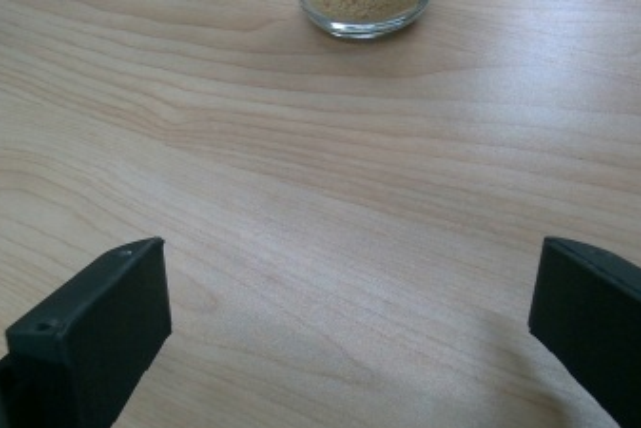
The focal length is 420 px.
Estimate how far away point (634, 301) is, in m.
0.065
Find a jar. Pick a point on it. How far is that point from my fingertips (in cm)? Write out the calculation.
Where the fingertips would meet: at (347, 252), depth: about 11.2 cm
Jar: at (356, 19), depth: about 16.5 cm
Forward = object depth - fingertip depth = 16.5 - 11.2 = 5.3 cm
Right of the fingertips: about 0.8 cm
Down from the fingertips: about -9.0 cm
Straight-line distance = sqrt(forward^2 + right^2 + down^2) = sqrt(5.3^2 + 0.8^2 + (-9.0)^2) = 10.5 cm
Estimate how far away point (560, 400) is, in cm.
10.0
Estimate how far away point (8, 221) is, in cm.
14.6
